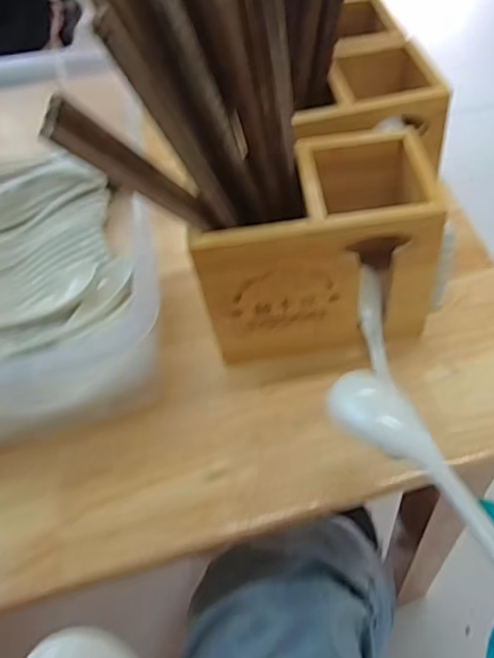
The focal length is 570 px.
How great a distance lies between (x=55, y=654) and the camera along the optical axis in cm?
24.6

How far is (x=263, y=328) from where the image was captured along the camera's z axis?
441mm

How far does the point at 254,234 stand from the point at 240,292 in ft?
0.165

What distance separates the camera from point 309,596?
0.469m

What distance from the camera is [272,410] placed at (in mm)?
453

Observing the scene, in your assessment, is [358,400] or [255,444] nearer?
[358,400]

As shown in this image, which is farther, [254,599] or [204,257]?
[254,599]

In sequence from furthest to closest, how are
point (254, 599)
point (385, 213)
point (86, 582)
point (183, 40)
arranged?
1. point (254, 599)
2. point (86, 582)
3. point (385, 213)
4. point (183, 40)

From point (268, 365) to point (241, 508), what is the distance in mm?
109

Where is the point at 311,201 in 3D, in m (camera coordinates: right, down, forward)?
(0.044, -0.086, 0.366)

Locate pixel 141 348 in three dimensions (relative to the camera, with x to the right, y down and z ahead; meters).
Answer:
(-0.074, 0.010, 0.446)

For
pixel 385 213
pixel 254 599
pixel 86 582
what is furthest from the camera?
pixel 254 599

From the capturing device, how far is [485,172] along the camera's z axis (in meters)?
1.915

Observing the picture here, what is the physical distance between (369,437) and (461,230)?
25.9 cm

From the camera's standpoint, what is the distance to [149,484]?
43.5 cm

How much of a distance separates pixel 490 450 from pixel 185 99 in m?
0.319

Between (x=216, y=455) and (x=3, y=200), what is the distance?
0.350 meters

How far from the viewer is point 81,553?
1.358 feet

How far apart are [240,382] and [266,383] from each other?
0.020 metres

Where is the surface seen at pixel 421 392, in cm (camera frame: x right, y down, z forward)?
(13.7, 4.6, 43.9)

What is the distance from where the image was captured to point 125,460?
1.471ft

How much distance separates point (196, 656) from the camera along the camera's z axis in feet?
1.590

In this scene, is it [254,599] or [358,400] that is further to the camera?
[254,599]
